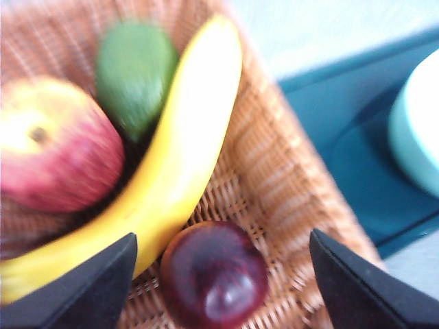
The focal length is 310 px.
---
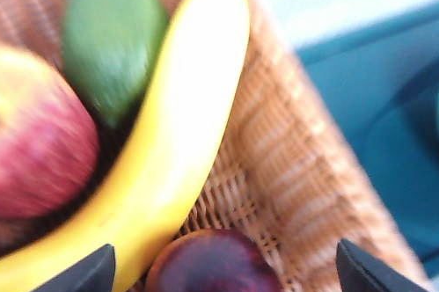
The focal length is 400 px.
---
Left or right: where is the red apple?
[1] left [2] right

1

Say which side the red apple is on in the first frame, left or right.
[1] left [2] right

1

